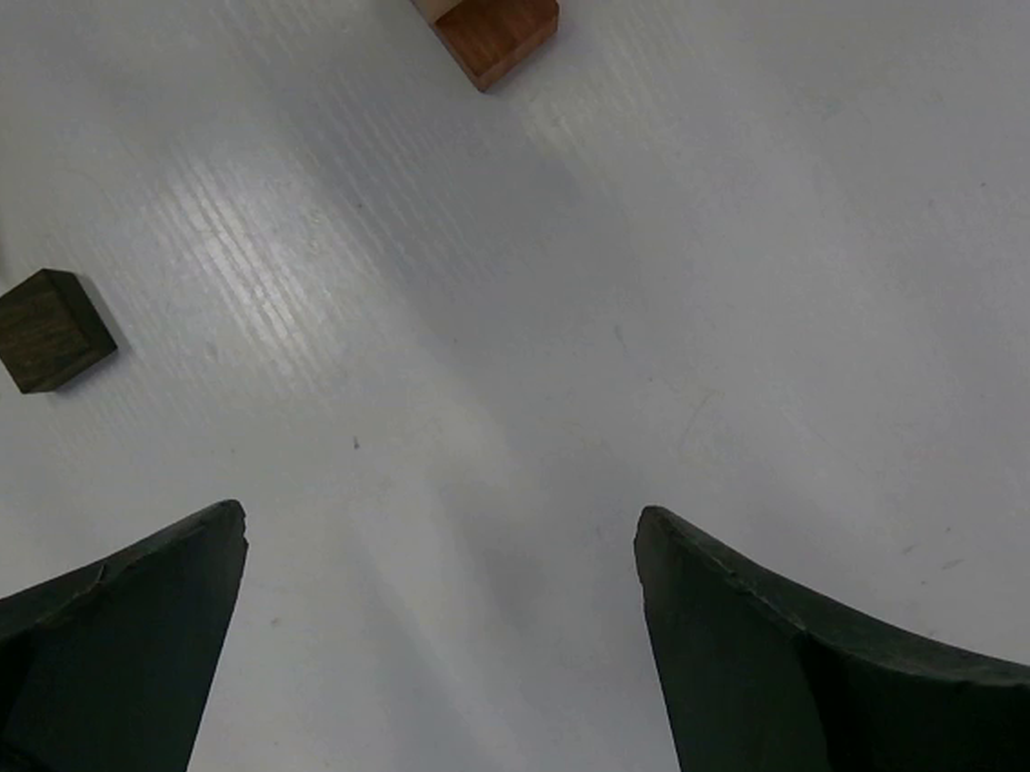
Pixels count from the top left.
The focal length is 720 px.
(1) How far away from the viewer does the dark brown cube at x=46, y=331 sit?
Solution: 22.3 cm.
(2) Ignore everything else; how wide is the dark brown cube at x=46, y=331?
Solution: 3.3 cm.
